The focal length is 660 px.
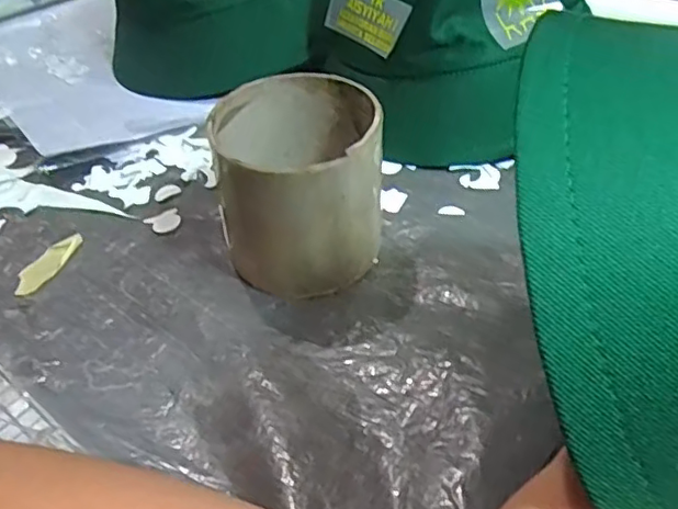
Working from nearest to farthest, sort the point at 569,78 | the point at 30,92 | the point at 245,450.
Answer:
1. the point at 569,78
2. the point at 245,450
3. the point at 30,92

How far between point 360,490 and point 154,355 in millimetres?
130

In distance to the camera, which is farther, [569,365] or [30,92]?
[30,92]

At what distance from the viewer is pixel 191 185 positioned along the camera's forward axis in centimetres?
44.6

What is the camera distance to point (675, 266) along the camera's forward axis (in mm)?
125

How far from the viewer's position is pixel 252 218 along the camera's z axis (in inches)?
12.95

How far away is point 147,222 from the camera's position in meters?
0.420

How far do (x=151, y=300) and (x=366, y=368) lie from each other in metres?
0.129

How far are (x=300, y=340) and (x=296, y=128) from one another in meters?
0.131

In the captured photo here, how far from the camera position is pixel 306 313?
1.163 ft

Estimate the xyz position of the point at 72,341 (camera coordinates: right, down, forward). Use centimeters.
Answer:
(-14.0, 4.6, 34.8)

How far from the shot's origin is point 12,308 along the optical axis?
14.62 inches

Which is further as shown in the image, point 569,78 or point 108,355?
point 108,355

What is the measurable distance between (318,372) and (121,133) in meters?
0.325

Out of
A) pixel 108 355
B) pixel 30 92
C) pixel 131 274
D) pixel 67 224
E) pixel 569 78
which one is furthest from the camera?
pixel 30 92

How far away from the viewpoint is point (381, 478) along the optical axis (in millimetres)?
278

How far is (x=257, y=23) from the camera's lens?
0.531 meters

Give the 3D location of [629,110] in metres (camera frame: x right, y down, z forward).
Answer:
(0.061, -0.030, 0.139)

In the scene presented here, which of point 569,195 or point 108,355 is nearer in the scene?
point 569,195

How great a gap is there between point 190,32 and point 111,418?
1.123 feet

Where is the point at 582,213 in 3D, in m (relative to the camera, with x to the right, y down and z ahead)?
(0.047, -0.008, 0.129)

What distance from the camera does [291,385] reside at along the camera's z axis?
312 mm

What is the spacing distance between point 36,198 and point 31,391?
174mm
